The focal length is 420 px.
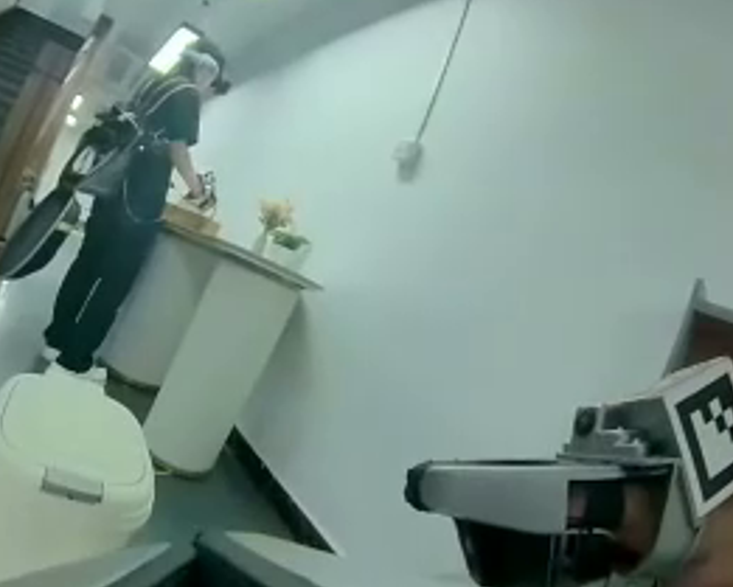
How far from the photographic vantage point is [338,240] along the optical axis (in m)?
1.799

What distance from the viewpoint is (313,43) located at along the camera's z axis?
2.766 metres

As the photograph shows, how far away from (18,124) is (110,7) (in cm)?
277.5

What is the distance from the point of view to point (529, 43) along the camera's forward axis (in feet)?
4.820

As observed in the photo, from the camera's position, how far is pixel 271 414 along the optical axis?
165.2cm

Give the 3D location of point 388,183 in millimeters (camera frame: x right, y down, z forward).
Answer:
(98, -428, 1717)

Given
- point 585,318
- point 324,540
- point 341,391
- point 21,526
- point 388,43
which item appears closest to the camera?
point 21,526

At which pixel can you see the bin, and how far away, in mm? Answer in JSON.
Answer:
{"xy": [54, 481], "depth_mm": 325}

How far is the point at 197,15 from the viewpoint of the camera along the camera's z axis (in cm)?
328.5

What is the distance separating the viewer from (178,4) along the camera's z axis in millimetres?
3115

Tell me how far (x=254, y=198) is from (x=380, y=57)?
106.4 cm

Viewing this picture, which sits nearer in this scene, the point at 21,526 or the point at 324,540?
the point at 21,526

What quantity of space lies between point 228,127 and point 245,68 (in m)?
0.761

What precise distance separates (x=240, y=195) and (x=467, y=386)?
203.5cm

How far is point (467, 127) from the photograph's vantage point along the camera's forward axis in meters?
1.544

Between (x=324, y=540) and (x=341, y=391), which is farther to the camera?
(x=341, y=391)

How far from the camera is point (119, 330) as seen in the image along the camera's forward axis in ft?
5.704

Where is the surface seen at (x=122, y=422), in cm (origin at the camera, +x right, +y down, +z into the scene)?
(-35.6, 19.8, 54.4)
